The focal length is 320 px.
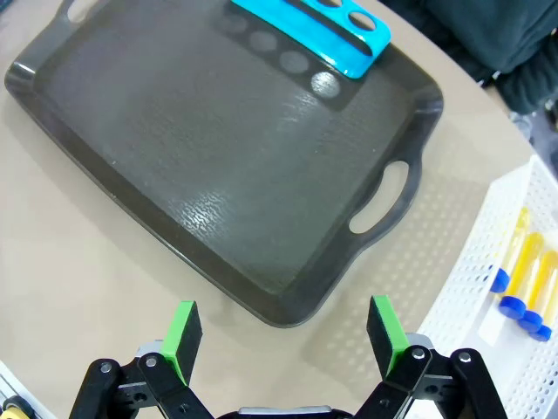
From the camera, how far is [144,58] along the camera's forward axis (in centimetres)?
26.6

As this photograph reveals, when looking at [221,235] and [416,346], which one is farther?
[221,235]

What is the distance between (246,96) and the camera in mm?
275

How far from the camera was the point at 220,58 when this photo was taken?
0.277 meters

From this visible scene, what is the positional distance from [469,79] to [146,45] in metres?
0.385

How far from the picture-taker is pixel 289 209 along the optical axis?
266 millimetres

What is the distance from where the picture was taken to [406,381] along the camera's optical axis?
8.0 centimetres

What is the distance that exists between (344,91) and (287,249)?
0.163m

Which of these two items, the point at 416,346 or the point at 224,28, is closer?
the point at 416,346

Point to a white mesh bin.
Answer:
(471,289)

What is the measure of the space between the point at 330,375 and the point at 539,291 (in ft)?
0.878

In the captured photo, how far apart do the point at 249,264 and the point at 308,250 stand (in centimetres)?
5.0

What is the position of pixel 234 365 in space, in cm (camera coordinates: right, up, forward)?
(-3.7, -12.6, 24.5)

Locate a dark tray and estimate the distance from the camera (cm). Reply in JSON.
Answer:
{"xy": [219, 167], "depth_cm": 26.2}

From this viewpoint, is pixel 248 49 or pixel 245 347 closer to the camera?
pixel 245 347

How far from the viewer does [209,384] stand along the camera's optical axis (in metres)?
0.239

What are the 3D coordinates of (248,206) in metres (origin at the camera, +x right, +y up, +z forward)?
(-0.026, 0.007, 0.261)

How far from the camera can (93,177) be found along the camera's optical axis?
8.61 inches

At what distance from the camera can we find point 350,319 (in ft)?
0.870
